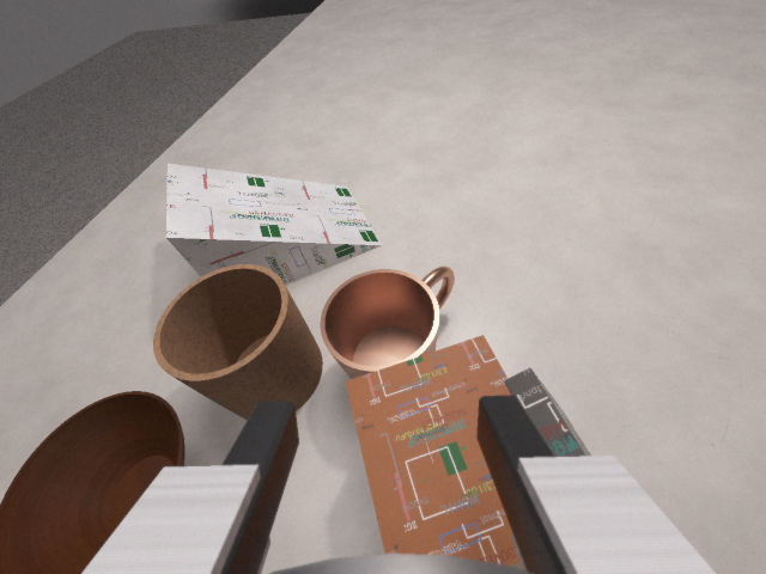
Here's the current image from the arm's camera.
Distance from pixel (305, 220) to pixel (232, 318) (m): 0.134
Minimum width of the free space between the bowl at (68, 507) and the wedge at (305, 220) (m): 0.113
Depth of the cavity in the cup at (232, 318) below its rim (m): 0.092
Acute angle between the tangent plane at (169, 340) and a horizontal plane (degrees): 90
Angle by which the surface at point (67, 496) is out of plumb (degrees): 35
